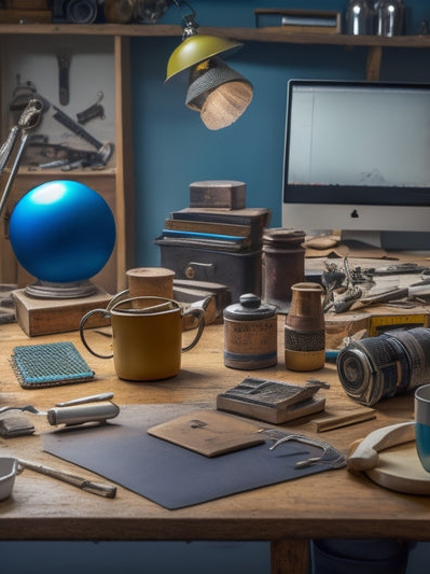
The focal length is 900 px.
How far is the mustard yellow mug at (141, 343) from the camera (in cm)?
146.7
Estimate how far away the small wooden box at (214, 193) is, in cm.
232.8
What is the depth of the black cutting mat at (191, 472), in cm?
111.7
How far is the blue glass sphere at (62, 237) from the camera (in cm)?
186.3
